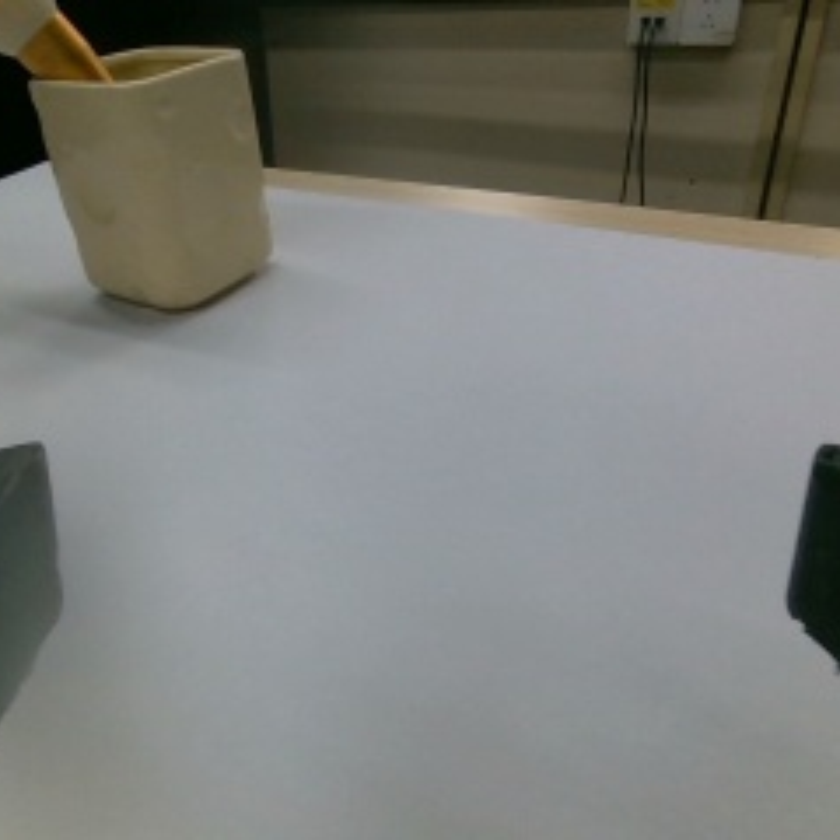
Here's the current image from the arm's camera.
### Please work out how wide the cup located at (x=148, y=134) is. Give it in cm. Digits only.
9.6

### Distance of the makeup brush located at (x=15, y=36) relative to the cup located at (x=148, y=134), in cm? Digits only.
7.5

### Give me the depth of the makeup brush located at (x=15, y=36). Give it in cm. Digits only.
32.9

